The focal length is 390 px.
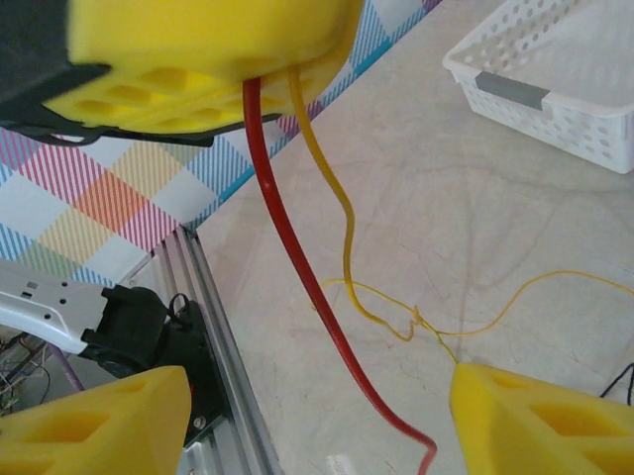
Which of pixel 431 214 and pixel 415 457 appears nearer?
pixel 415 457

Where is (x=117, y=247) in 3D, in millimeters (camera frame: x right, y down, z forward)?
(-357, 16, 710)

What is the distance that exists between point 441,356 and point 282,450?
17.5 centimetres

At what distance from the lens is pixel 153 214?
2.318ft

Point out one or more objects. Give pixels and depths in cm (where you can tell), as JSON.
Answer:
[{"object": "red cable", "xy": [297, 247]}, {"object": "aluminium rail", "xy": [213, 327], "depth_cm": 52.0}, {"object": "white basket", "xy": [555, 89]}]

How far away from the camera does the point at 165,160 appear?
666 mm

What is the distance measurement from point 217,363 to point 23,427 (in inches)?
17.15

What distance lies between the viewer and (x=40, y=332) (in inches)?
14.36

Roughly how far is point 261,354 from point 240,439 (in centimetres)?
9.0

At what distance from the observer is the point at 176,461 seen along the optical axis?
89 mm

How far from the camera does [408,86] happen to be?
0.575m

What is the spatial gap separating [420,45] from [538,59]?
0.701 feet

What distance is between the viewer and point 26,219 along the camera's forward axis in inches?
24.31

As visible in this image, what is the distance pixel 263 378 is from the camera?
0.430 meters

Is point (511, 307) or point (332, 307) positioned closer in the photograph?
point (511, 307)

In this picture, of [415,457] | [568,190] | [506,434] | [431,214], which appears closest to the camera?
[506,434]

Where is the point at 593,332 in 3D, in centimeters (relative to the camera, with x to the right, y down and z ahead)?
(20.6, 6.9, 28.2)

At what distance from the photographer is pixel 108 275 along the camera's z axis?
0.731 meters
